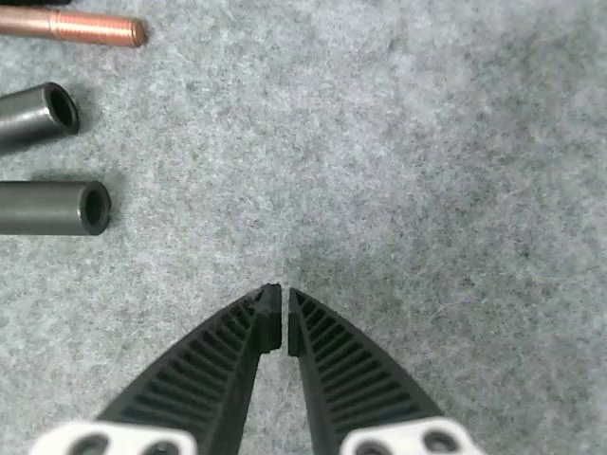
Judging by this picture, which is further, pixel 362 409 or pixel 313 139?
pixel 313 139

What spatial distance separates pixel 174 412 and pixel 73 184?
0.085m

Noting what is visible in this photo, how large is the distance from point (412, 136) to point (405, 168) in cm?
1.1

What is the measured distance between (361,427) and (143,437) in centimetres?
3.9

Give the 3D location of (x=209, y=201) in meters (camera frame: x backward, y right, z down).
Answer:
(-0.144, -0.035, -0.009)

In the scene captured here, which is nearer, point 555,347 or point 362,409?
point 362,409

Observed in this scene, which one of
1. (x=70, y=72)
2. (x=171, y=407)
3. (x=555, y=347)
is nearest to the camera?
(x=171, y=407)

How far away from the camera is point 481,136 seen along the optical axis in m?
0.140

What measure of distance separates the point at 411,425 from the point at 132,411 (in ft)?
0.172

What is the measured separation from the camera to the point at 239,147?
0.145m

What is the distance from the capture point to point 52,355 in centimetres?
14.1

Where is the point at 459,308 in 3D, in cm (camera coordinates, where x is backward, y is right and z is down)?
(-13.4, 4.6, 2.5)

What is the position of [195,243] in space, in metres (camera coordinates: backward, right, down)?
(-0.142, -0.039, 0.005)

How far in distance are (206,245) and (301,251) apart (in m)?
0.032

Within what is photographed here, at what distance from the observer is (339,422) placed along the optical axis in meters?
0.083

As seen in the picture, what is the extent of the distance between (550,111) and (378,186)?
0.060 metres

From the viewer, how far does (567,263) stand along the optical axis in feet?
0.438

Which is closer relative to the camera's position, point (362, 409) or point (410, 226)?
point (362, 409)

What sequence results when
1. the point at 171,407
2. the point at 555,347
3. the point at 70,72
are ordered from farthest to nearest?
1. the point at 70,72
2. the point at 555,347
3. the point at 171,407

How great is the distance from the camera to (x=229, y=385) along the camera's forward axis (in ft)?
0.296

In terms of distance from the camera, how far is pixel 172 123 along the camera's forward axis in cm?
14.7

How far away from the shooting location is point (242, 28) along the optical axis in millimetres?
150

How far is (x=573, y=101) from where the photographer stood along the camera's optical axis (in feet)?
0.455
